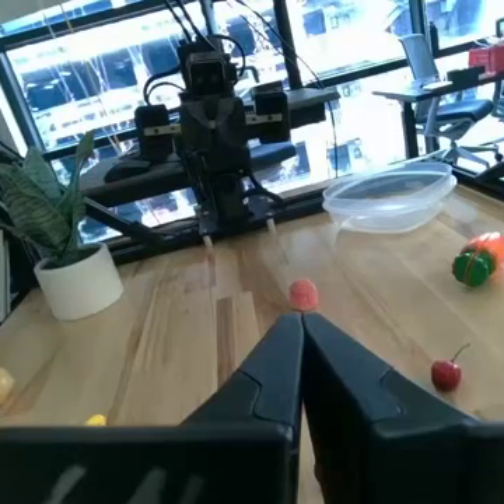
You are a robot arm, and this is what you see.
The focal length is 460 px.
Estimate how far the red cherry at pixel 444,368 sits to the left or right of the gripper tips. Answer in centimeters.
Right 12.6 cm
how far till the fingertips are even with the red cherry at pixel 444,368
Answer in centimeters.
18.9 cm
